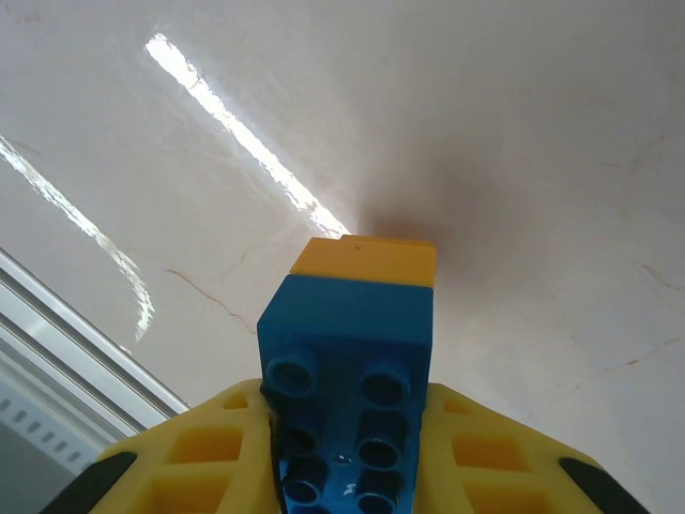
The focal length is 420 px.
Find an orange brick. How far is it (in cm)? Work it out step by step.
Position in the image: (367, 263)
Edge pixels: (302, 252), (435, 265)
Span in the image = √((435 - 302)² + (265 - 252)²) = 134 px
Real span ≈ 3.1 cm
Depth = focal length × real span / span in the image = 420 × 3.1 / 134 = 9.7 cm
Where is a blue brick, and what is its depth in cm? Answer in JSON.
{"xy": [348, 322], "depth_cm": 7.5}
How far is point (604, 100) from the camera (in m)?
0.129
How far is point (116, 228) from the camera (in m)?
0.188
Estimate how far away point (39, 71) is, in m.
0.161
